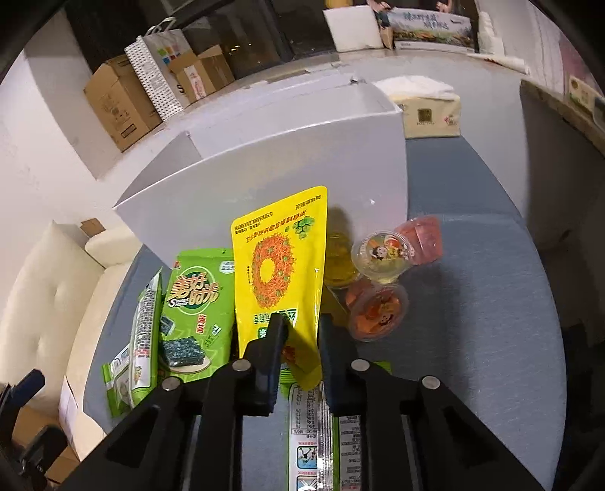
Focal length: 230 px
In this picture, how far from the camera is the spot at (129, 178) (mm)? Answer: 602 millimetres
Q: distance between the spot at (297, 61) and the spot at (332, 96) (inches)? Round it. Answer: 22 inches
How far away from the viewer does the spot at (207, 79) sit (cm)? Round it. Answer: 59 centimetres
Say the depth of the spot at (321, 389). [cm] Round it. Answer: 13 centimetres
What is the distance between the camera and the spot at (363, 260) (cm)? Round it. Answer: 17 centimetres
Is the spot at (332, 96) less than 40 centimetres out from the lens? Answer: yes
